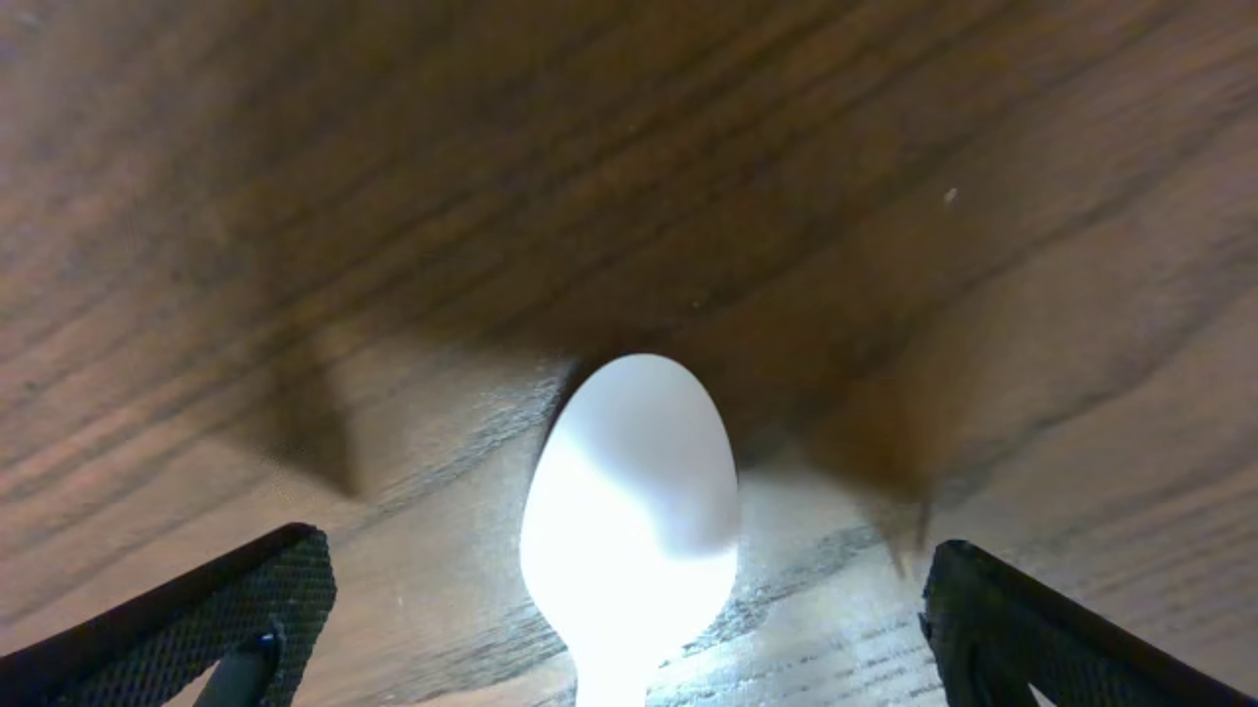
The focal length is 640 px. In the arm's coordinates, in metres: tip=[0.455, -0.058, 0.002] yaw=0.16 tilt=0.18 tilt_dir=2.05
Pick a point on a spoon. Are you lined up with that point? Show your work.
Spoon: pixel (631, 509)
Where the gripper would land: (624, 562)
Error right in the image: about 0.001 m
Error up in the image: about 0.009 m
Image right, in the arm's axes = (cos(yaw), sin(yaw)) = (cos(0.16), sin(0.16)) = (0.987, 0.159)
Image up, in the arm's axes = (-sin(yaw), cos(yaw)) = (-0.159, 0.987)
Move = error right * image right + error up * image up = 0.001 * (0.987, 0.159) + 0.009 * (-0.159, 0.987) = (0.000, 0.009) m
Goal = tip + move = (0.455, -0.058) + (0.000, 0.009) = (0.455, -0.049) m
Length of the move = sqrt(0.000^2 + 0.009^2) = 0.009 m
Lined up (within 0.02 m)? 0.009 < 0.02, so yes
